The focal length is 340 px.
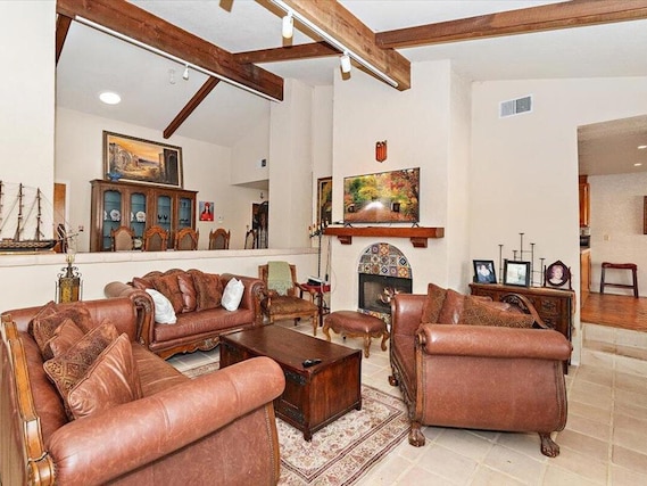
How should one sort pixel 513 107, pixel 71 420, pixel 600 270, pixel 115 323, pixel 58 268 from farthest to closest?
pixel 600 270
pixel 513 107
pixel 58 268
pixel 115 323
pixel 71 420

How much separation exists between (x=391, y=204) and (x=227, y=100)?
3859 millimetres

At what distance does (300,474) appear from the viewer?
1.89 metres

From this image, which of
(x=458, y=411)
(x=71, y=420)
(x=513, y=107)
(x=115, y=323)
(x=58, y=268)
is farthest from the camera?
(x=513, y=107)

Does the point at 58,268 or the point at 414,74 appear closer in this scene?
the point at 58,268

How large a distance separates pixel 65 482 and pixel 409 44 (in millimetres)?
4075

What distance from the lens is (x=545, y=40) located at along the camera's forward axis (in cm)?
323

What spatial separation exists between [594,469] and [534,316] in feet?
2.90

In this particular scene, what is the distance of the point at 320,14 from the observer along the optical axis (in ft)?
9.43

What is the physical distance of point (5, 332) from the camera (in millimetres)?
1459

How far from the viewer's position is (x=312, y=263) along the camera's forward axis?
5.90 metres

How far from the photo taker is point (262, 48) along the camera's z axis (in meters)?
4.74

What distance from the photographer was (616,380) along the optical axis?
10.9 ft

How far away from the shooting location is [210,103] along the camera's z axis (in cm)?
624

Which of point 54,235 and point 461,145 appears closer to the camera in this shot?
point 54,235

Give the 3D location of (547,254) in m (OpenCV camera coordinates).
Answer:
(2.54, 0.13, 4.02)

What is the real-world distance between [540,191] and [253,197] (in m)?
6.13

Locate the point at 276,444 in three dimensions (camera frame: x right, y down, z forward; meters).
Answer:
(-0.21, 0.89, 1.52)

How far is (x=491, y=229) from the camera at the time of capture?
4.41 m

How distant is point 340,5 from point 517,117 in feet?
8.16

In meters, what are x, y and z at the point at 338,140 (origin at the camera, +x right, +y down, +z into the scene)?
(0.21, -1.54, 5.16)

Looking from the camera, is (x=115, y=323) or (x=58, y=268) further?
(x=58, y=268)

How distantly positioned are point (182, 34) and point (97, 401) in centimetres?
476
